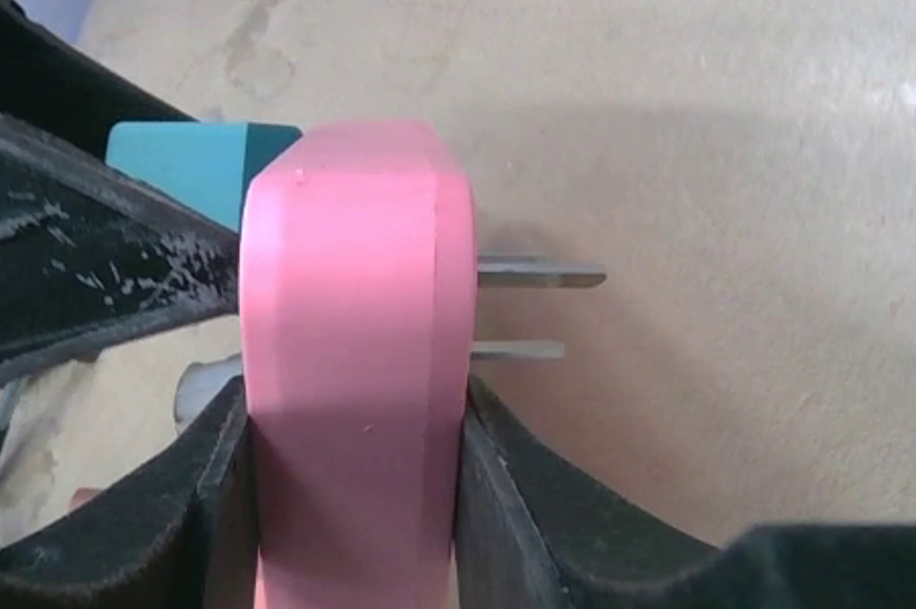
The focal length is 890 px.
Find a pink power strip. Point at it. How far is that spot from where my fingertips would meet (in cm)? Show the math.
Where the fingertips would meet: pixel (357, 408), depth ≈ 14.8 cm
Pink power strip: pixel (356, 230), depth ≈ 11.1 cm
Ahead = object depth - fingertip depth = 11.1 - 14.8 = -3.7 cm
Right of the fingertips ≈ 0.0 cm
Down from the fingertips ≈ -2.9 cm
Distance = √(ahead² + right² + down²) = √((-3.7)² + 0.0² + (-2.9)²) = 4.7 cm
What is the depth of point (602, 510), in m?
0.089
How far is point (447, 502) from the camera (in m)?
0.124
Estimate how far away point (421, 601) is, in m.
0.131
